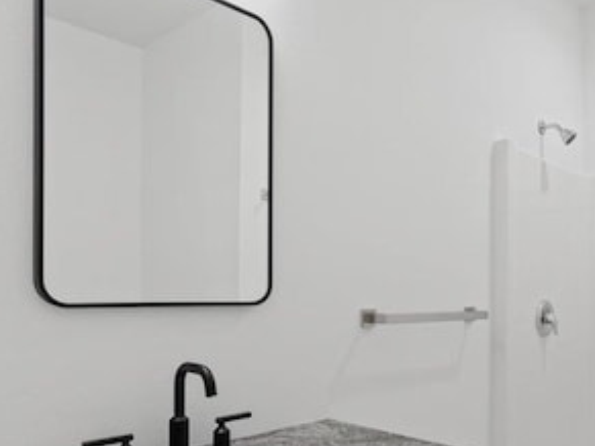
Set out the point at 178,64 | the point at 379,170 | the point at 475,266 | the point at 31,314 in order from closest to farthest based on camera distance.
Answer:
1. the point at 31,314
2. the point at 178,64
3. the point at 379,170
4. the point at 475,266

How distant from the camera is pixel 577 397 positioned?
2196 millimetres

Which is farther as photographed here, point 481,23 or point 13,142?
point 481,23

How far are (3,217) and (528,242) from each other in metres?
1.69

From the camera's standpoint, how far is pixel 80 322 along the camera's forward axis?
108 centimetres

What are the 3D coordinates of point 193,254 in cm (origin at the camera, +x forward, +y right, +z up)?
(122, -20, -7)

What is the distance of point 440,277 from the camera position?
5.79ft

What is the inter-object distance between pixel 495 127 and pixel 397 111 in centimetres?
58

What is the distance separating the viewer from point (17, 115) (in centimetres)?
107

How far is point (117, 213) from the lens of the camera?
1146 millimetres

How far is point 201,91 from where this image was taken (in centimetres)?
128

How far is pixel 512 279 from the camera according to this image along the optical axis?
1935 millimetres

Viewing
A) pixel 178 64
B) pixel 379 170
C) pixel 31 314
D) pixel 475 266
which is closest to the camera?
pixel 31 314

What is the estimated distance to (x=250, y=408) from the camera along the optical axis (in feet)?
4.17

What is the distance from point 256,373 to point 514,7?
5.90 ft

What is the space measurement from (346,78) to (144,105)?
0.58 m

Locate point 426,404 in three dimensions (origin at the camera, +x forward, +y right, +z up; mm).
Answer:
(1667, 410, -574)

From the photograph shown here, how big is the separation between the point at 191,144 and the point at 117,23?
0.25m

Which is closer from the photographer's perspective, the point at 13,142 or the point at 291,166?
the point at 13,142

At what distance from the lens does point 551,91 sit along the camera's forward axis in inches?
93.3

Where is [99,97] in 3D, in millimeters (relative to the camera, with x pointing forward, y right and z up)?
(1151, -342, 221)

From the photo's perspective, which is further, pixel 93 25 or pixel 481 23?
pixel 481 23

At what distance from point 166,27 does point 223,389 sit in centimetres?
75
